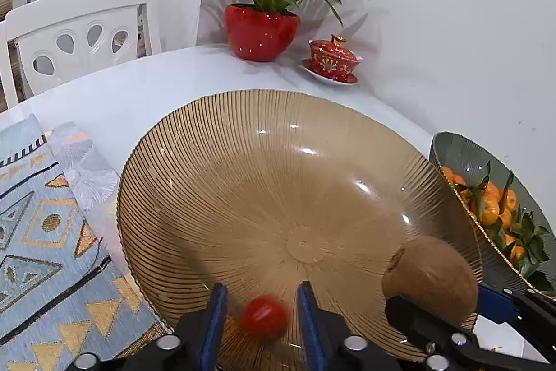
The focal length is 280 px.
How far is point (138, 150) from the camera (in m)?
0.166
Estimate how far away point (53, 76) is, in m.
0.380
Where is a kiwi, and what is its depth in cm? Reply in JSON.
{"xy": [426, 272], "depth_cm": 11.7}
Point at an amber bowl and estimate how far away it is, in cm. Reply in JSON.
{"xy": [259, 192], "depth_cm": 24.7}
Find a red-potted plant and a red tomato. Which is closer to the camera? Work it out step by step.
Red-potted plant: at (266, 31), depth: about 43.4 cm
Red tomato: at (264, 317), depth: about 15.3 cm
Compare the depths: 15.3 < 43.4
Closer to the camera: red tomato
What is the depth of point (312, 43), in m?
0.445
